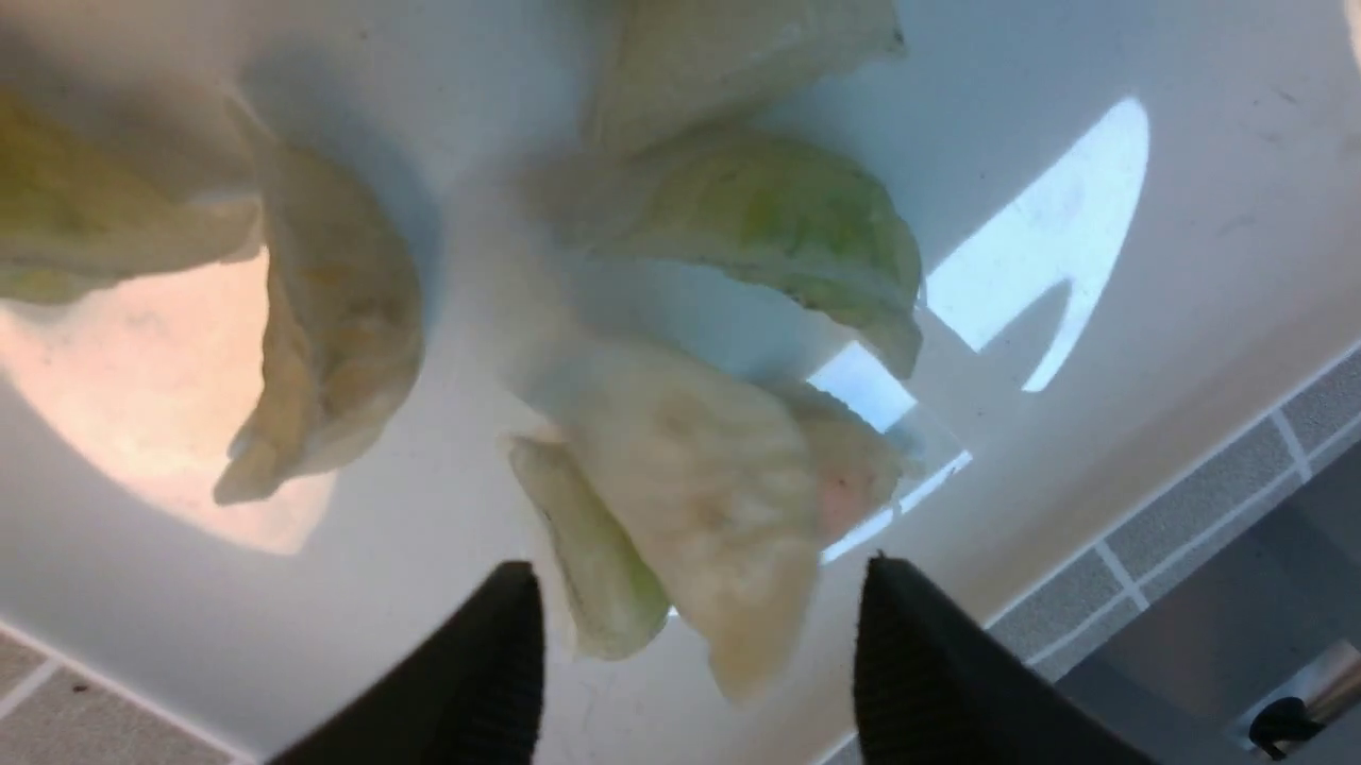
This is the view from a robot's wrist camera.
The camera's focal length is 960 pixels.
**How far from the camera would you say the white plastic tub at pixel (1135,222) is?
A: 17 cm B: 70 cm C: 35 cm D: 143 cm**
A: 17 cm

